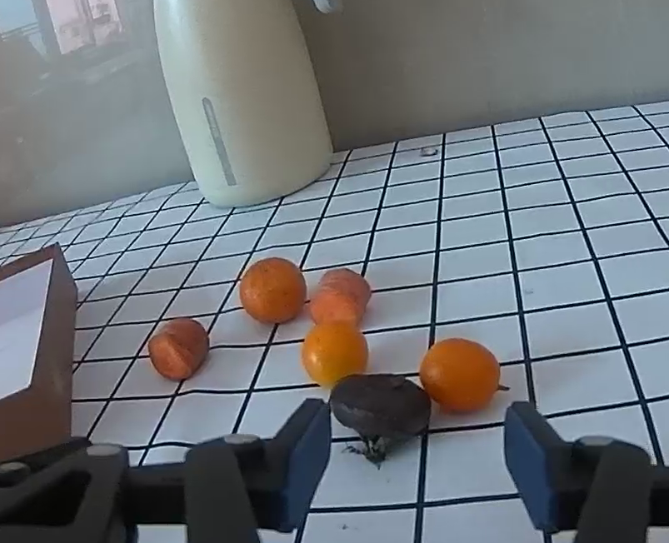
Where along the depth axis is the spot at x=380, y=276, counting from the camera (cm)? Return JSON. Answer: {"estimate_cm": 38.0}
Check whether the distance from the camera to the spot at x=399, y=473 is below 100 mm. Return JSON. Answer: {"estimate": false}
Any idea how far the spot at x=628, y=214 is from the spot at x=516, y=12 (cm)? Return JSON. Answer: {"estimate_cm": 26.4}
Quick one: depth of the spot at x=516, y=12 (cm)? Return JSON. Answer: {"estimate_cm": 52.6}
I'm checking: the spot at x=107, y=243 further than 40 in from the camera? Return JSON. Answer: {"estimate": false}
